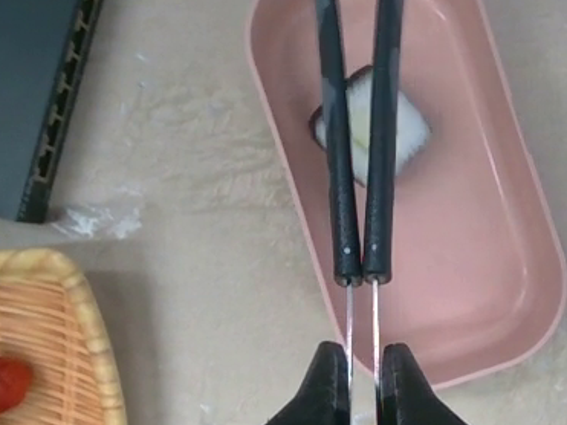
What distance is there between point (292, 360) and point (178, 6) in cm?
17.7

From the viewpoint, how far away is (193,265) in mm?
323

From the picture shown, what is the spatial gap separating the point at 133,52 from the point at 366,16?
112mm

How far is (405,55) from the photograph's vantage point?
1.034 feet

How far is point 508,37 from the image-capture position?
1.037 feet

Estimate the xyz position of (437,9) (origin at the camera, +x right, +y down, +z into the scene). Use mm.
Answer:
(74, -96, 314)

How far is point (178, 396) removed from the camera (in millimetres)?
320

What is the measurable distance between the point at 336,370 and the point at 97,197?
232 millimetres

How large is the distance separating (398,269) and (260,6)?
0.131 m

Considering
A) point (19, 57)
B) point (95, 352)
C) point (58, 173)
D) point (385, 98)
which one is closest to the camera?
point (385, 98)

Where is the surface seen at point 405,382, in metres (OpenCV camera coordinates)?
(0.021, 0.029, 0.110)

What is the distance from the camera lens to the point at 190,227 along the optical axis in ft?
1.065

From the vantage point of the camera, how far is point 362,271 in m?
0.137

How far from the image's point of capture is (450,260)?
30.8 cm

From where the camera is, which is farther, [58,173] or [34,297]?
[58,173]

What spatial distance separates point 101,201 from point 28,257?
5.3 cm

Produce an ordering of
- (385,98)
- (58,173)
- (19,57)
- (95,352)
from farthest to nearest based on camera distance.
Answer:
(58,173) → (19,57) → (95,352) → (385,98)

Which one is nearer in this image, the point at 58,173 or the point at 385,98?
the point at 385,98

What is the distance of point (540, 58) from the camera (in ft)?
1.030

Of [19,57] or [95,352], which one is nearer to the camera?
[95,352]

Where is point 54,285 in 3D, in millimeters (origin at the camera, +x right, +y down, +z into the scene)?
(-94, 31, 291)

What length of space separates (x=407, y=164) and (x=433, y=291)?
6.1cm

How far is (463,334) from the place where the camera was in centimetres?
30.3
